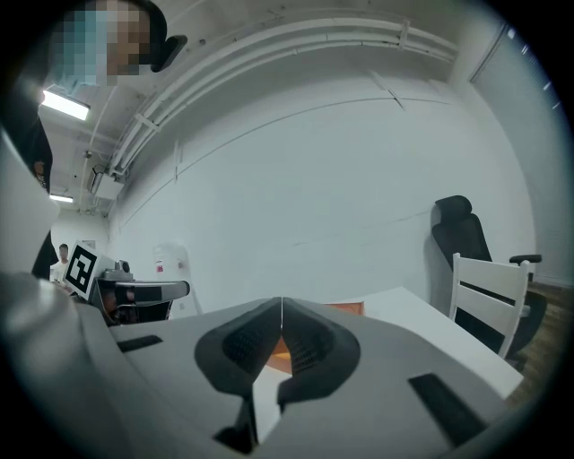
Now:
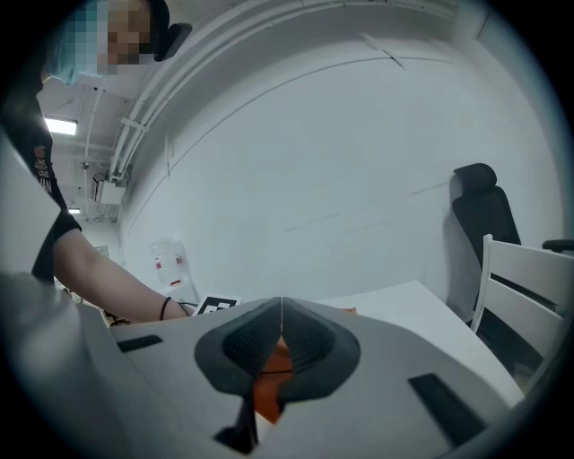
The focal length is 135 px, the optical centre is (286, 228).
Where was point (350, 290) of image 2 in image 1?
[346, 298]
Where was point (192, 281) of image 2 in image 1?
[192, 285]
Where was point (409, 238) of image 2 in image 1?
[395, 255]
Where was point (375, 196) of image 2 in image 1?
[369, 221]
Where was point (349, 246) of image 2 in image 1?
[347, 260]
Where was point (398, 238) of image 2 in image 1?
[386, 255]
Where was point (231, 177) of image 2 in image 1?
[245, 192]
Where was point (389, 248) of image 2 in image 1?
[379, 263]
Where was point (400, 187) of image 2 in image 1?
[389, 215]
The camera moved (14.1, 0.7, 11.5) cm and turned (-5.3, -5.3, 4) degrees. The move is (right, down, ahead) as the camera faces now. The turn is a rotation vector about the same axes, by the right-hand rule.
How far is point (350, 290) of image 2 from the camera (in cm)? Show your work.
Match in image 1: (346, 298)
Lens distortion: too large to triangulate
Depth by eye ≈ 66.9 cm
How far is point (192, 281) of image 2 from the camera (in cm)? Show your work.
Match in image 1: (192, 285)
Lens distortion: too large to triangulate
Depth by eye ≈ 110.4 cm
